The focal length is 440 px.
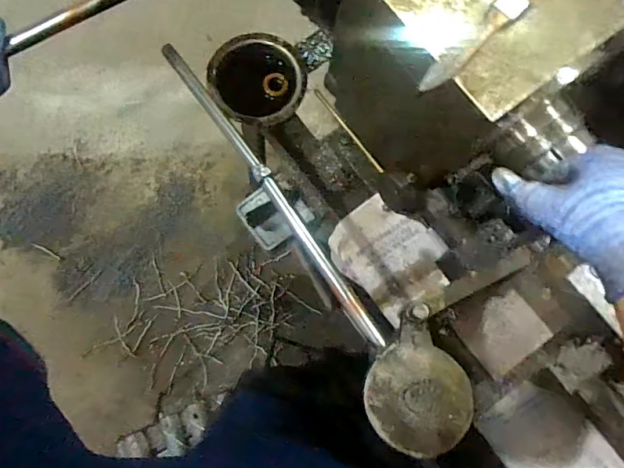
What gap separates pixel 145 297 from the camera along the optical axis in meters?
1.29

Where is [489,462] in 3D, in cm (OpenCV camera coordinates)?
(22.2, 29.0, 57.5)

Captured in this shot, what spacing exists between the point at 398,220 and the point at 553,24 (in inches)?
11.40

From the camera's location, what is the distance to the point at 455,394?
42.4 centimetres

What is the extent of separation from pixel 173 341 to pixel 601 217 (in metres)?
1.17

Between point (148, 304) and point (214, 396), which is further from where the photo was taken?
point (148, 304)

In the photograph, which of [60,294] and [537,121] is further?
[60,294]

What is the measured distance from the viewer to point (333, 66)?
0.54 meters

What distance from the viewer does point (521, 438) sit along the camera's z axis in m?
0.57

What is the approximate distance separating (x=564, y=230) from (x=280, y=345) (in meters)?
1.04

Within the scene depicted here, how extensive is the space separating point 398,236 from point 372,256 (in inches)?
1.82

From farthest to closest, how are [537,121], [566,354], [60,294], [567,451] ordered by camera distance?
1. [60,294]
2. [567,451]
3. [566,354]
4. [537,121]

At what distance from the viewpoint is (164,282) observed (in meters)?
1.31

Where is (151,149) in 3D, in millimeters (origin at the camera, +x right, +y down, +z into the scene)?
(-535, -279, 1427)

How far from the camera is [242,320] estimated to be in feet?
4.27

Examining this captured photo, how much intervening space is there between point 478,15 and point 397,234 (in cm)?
30.4

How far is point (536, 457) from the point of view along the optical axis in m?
0.57

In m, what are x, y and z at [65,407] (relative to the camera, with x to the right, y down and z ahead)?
(-0.666, 0.471, 1.126)

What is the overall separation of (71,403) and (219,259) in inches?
22.47

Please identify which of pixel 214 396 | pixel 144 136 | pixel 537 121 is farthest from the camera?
pixel 144 136

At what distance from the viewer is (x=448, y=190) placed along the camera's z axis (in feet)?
1.68

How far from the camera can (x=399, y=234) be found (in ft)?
2.01

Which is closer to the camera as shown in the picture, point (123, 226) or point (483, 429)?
point (483, 429)
